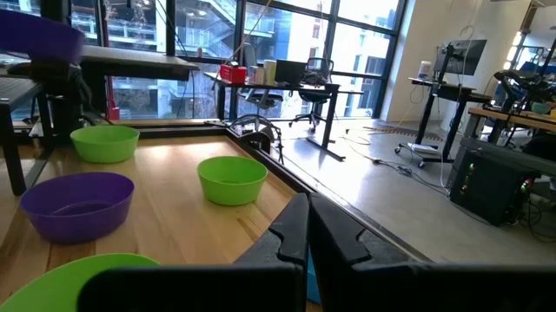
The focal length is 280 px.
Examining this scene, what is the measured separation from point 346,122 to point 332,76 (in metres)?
0.871

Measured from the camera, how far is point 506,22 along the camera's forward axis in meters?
4.730

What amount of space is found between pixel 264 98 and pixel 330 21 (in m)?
1.872

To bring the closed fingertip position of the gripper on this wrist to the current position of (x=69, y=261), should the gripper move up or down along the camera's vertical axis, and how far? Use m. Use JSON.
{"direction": "down", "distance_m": 0.096}

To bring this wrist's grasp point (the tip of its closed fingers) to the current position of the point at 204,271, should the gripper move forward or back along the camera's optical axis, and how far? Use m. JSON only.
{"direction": "back", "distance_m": 0.075}

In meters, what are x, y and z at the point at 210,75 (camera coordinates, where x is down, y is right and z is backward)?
(-0.746, -0.664, -2.584)

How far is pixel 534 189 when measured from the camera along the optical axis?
8.852ft

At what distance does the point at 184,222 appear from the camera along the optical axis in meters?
0.399

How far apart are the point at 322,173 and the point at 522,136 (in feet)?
6.942

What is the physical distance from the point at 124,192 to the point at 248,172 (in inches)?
8.05

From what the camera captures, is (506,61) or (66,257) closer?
(66,257)

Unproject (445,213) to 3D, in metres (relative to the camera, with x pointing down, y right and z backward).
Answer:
(0.490, 1.393, -2.395)

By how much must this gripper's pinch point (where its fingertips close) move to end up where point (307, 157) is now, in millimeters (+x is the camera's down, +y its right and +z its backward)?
(-11, 282, -3165)

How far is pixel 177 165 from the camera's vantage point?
1.891 ft

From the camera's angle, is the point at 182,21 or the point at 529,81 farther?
the point at 182,21

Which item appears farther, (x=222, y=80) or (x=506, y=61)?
(x=506, y=61)

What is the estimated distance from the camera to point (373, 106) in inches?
212.69

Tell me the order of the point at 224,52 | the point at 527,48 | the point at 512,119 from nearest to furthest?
the point at 512,119, the point at 224,52, the point at 527,48

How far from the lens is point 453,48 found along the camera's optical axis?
3.130 metres

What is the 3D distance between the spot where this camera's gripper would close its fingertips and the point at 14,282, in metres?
0.334

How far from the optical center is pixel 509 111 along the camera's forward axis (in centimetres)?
243.2

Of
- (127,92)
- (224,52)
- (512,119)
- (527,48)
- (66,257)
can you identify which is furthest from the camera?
(527,48)

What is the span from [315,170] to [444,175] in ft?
5.057

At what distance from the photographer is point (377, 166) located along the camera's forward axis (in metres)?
3.256

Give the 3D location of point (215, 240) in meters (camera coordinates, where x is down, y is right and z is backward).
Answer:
(0.110, -0.088, -0.369)

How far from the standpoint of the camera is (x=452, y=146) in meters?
3.617

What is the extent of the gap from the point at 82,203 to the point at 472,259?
2191 millimetres
